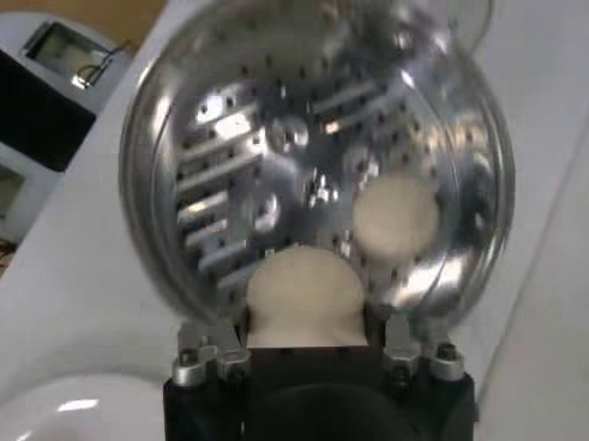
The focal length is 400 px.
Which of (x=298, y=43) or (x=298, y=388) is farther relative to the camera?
(x=298, y=43)

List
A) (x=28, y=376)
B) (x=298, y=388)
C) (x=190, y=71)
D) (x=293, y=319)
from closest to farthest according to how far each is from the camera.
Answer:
(x=298, y=388) < (x=293, y=319) < (x=190, y=71) < (x=28, y=376)

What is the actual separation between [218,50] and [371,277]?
242 millimetres

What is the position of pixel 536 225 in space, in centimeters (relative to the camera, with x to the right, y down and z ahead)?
(34.1, 0.8, 55.1)

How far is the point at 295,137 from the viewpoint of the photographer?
1.217 ft

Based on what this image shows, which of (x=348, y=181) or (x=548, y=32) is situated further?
(x=548, y=32)

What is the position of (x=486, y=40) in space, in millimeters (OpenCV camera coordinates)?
(283, -266, 582)

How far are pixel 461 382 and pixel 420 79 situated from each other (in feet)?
0.968

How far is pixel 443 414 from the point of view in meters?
0.132

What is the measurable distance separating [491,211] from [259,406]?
0.808 ft

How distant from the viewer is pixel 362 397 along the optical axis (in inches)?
5.28

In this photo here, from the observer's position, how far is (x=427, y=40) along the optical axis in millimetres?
330

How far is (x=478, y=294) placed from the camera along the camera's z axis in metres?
0.290

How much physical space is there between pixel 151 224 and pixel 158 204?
0.093 ft

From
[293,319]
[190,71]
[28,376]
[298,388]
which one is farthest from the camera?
[28,376]

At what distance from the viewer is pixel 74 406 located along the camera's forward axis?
1.433ft

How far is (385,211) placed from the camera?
32.4 centimetres

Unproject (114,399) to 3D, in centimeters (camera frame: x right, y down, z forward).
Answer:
(-20.4, 20.3, 44.2)

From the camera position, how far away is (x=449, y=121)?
0.357m

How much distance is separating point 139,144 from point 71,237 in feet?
0.796

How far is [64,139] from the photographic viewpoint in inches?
37.15

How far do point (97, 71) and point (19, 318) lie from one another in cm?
79.7

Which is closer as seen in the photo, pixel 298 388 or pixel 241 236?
pixel 298 388
